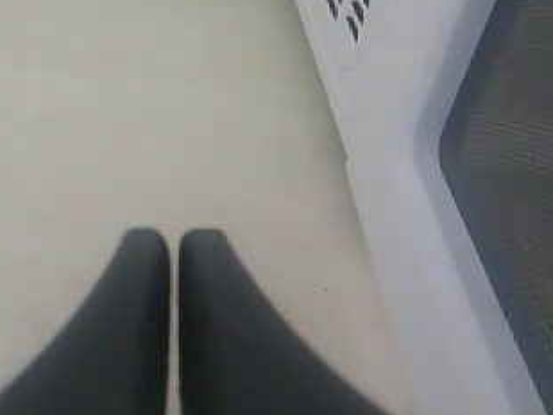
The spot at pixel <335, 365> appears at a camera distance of 14 inches.
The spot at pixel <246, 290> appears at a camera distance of 4 inches.
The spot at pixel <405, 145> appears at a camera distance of 16 inches.
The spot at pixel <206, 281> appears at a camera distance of 4 inches.
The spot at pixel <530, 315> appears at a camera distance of 12 inches.
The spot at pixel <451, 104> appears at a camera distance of 15 inches.
